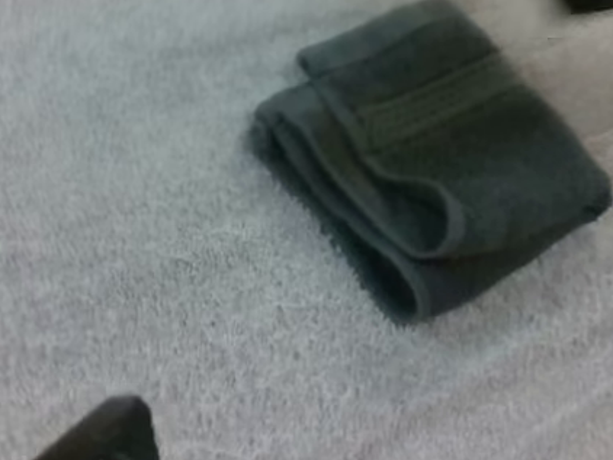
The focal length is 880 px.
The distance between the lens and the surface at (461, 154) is 38 cm.
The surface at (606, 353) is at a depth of 37 cm.
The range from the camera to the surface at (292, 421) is 32 cm.
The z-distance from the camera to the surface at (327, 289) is 35 cm.
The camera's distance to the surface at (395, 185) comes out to 36 cm.
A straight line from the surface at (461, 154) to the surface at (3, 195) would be 18 cm long.
